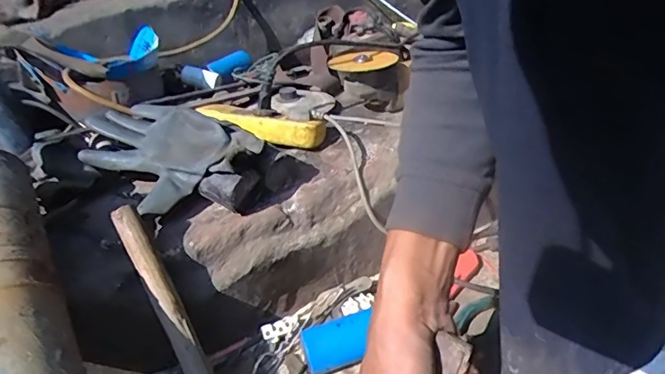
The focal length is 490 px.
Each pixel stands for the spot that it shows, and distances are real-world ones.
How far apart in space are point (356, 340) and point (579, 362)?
0.841 ft

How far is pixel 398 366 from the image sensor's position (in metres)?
0.329

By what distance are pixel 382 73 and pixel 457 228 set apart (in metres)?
0.404

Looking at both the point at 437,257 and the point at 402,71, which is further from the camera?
the point at 402,71

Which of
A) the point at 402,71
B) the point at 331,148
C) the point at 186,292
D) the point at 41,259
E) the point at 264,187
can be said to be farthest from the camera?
the point at 402,71

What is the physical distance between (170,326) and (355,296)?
0.232 meters

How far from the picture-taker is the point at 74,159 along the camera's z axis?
0.598 meters

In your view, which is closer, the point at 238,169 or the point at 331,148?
the point at 238,169

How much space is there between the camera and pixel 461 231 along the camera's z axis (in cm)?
38.1

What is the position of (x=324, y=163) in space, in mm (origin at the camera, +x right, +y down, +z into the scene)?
(-11, -31, 650)

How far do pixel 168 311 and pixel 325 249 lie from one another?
0.200m

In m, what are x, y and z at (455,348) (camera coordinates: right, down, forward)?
(0.088, 0.115, 0.347)

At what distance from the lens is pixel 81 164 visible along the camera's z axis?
1.935ft

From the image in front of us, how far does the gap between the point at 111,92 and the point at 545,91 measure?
2.038 ft

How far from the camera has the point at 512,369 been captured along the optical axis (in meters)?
0.326

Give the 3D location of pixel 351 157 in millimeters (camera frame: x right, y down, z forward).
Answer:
(25, -40, 647)

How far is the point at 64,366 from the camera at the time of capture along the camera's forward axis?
0.371 meters

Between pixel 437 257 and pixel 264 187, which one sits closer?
pixel 437 257

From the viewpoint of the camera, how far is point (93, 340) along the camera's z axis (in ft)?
1.592

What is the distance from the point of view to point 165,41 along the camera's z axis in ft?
2.748

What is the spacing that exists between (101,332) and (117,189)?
0.620 feet

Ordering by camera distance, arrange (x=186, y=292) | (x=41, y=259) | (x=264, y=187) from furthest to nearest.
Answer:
(x=264, y=187), (x=186, y=292), (x=41, y=259)
